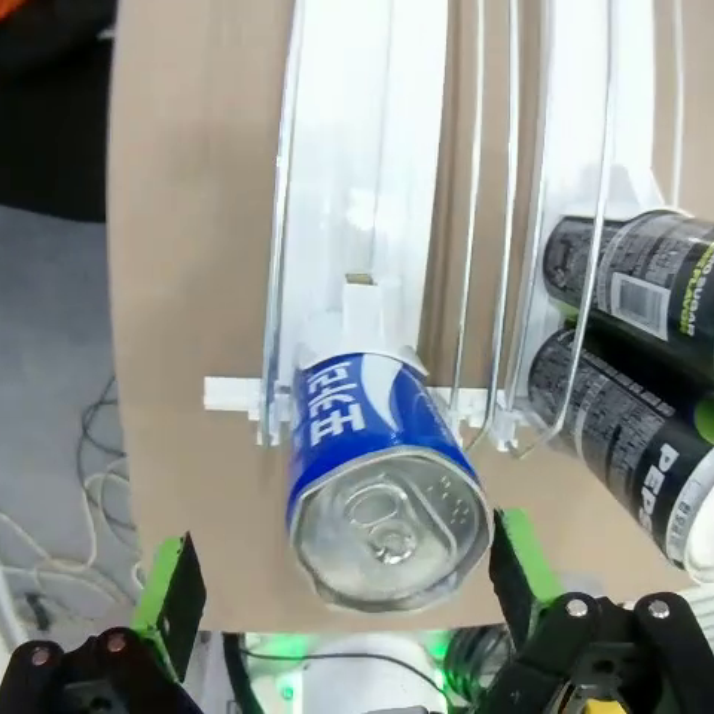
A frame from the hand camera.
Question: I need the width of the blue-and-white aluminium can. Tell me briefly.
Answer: About 4.6 centimetres across.

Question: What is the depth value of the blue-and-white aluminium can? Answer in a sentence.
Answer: That's 12.7 centimetres.

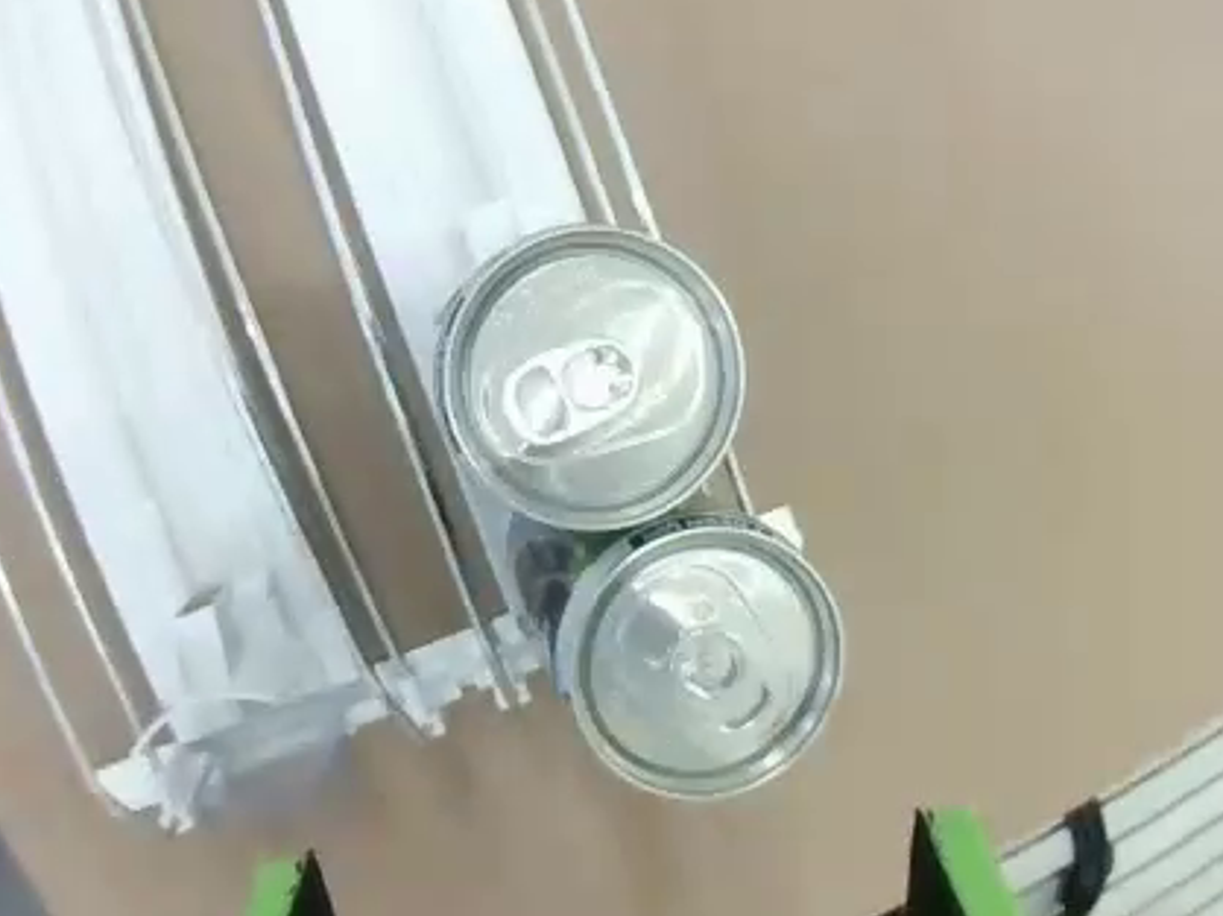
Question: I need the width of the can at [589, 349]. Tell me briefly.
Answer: About 5.5 centimetres across.

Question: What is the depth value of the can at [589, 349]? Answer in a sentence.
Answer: That's 18.4 centimetres.

